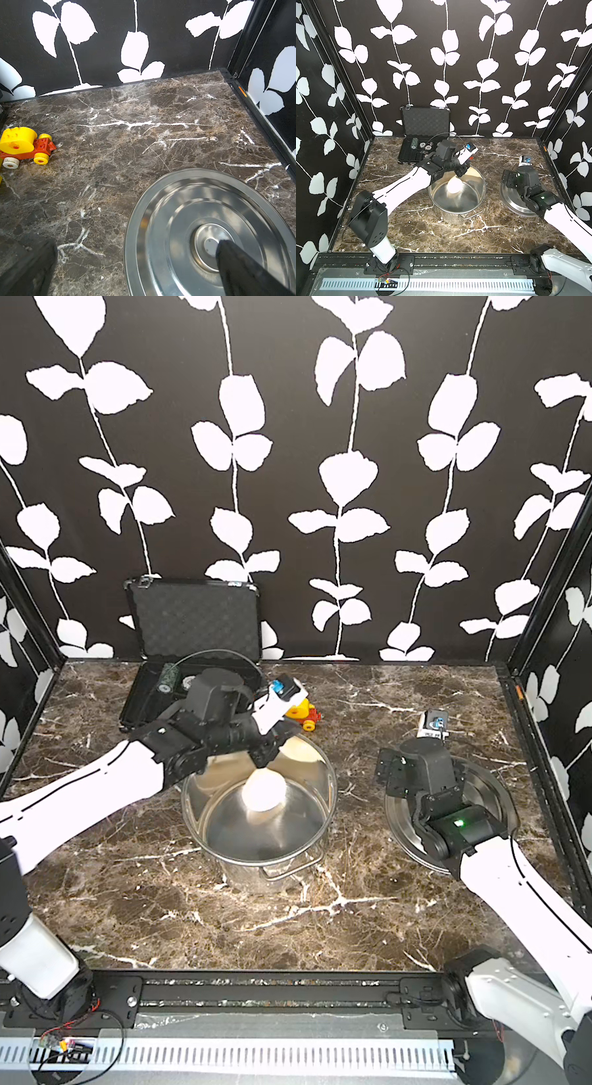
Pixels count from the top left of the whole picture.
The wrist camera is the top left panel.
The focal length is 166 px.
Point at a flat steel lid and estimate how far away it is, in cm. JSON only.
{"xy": [181, 206], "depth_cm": 28.4}
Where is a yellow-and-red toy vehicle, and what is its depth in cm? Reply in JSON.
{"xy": [20, 147], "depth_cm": 32.5}
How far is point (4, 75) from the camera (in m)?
0.449
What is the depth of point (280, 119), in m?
0.407
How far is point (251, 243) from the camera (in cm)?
24.3
